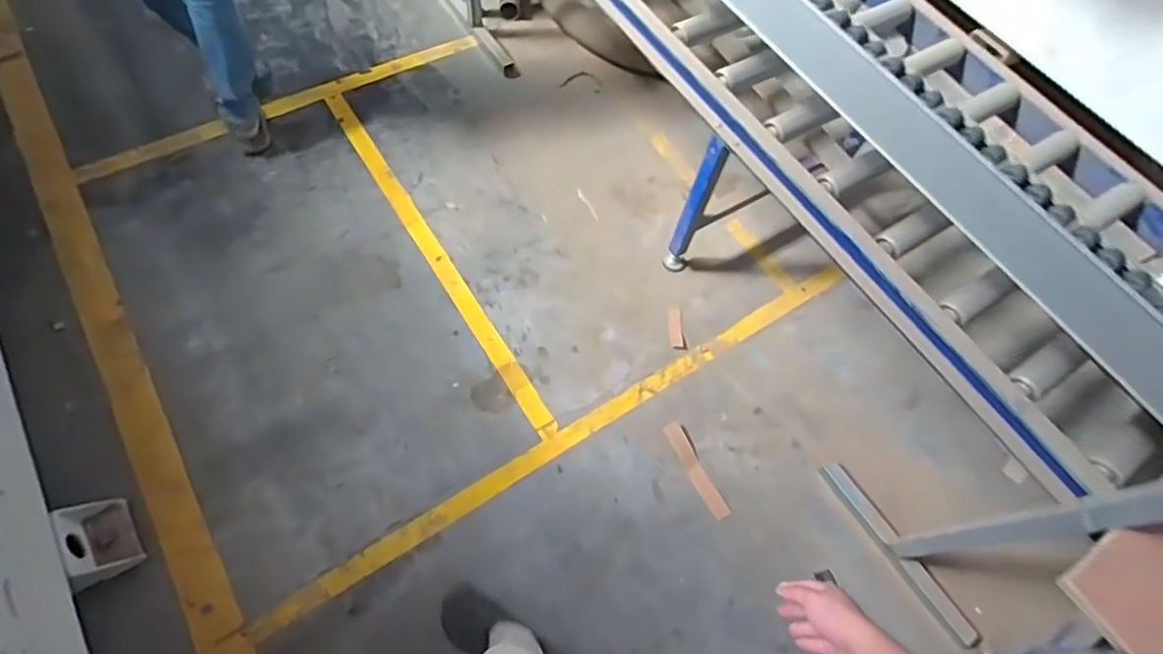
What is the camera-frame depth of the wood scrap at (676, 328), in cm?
167.2
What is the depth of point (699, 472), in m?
1.460
